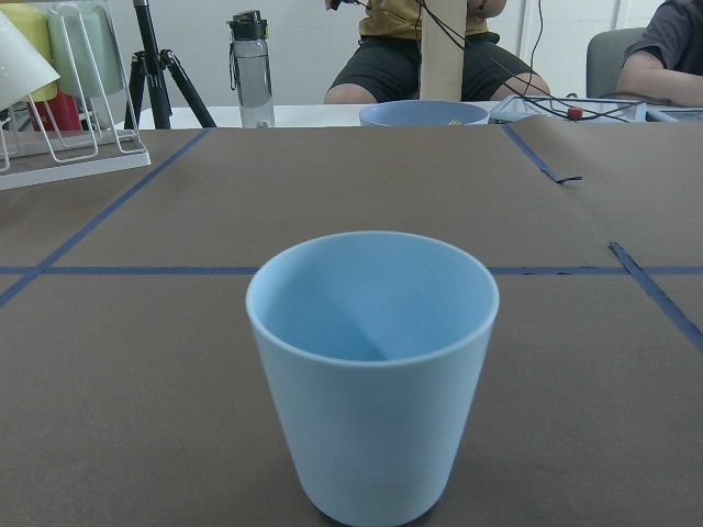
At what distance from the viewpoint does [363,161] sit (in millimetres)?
558

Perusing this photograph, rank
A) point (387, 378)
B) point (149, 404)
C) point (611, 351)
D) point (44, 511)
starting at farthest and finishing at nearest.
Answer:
point (611, 351) → point (149, 404) → point (44, 511) → point (387, 378)

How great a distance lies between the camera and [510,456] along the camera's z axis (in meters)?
0.207

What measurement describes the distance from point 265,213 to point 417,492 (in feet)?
1.020

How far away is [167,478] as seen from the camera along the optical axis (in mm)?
202

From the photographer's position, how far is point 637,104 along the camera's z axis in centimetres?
107.9

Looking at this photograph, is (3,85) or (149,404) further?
(3,85)

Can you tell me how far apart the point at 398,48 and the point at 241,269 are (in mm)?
1348

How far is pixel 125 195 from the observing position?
481 millimetres

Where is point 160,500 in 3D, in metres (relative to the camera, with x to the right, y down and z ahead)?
(-0.072, 0.089, 0.193)

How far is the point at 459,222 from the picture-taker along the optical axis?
411 mm

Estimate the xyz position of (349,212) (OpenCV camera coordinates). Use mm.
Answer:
(-2, -46, 433)

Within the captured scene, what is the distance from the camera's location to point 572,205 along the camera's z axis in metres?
0.434

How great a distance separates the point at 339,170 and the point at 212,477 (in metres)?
0.381

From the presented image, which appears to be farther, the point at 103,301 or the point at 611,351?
the point at 103,301

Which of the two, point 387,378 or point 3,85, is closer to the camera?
point 387,378

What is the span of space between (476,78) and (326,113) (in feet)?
1.559

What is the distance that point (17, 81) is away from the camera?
46.5 centimetres

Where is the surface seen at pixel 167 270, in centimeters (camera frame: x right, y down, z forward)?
(-12.7, 0.3, 35.2)

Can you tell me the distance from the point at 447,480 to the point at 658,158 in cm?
49.6

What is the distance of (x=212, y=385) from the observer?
0.249 metres

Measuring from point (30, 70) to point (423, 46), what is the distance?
0.909 meters

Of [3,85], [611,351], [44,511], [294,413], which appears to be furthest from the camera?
[3,85]
